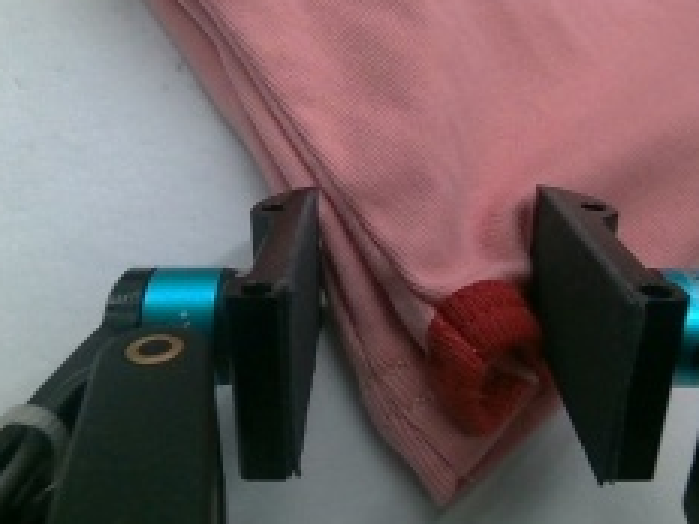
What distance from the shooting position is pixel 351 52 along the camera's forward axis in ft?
0.340

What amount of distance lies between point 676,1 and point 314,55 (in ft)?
0.303

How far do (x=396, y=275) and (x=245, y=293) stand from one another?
2.6 centimetres

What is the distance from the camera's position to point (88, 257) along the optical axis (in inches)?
4.31

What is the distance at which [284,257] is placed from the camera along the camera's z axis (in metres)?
0.077

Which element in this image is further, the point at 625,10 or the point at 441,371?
the point at 625,10

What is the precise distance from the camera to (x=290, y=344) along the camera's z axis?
7.3 centimetres

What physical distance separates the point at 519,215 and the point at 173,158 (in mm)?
63

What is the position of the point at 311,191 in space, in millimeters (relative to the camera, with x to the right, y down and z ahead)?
(-5, -10, 94)

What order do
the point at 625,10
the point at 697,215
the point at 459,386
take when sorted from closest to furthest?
the point at 459,386 → the point at 697,215 → the point at 625,10

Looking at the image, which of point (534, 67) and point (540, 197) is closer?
point (540, 197)

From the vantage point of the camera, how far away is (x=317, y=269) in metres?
0.091

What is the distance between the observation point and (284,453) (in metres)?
0.076

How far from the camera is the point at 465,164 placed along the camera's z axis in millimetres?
101

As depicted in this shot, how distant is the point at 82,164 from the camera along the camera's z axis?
11.8 cm

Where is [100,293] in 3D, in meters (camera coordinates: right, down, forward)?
(-0.040, 0.005, 0.107)

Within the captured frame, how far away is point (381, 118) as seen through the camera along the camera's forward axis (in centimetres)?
9.9

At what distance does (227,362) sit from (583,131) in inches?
2.89

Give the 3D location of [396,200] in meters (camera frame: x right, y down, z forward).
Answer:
(0.007, -0.009, 0.094)

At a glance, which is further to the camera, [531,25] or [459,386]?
[531,25]

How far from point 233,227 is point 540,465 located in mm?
64

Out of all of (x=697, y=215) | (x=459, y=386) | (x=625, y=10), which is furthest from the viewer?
(x=625, y=10)

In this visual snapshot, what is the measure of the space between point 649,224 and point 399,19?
0.176 ft
